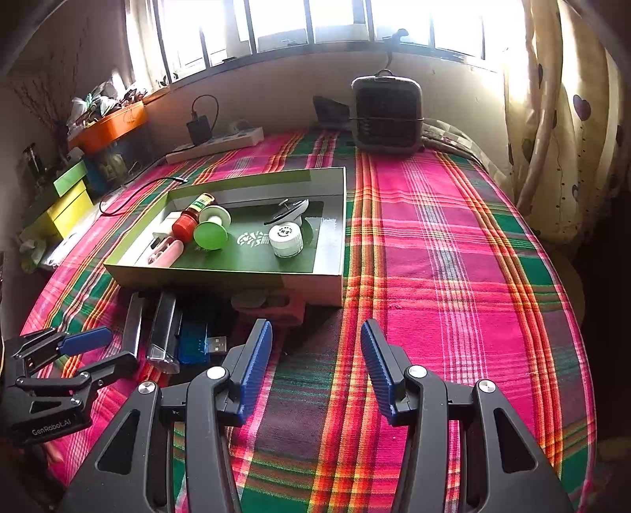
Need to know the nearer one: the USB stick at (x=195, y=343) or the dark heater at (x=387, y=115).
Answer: The USB stick.
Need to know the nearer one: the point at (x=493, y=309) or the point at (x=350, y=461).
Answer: The point at (x=350, y=461).
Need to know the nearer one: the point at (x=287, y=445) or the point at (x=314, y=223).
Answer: The point at (x=287, y=445).
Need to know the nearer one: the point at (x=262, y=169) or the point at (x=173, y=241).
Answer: The point at (x=173, y=241).
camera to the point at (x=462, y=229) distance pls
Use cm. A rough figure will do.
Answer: 22 cm.
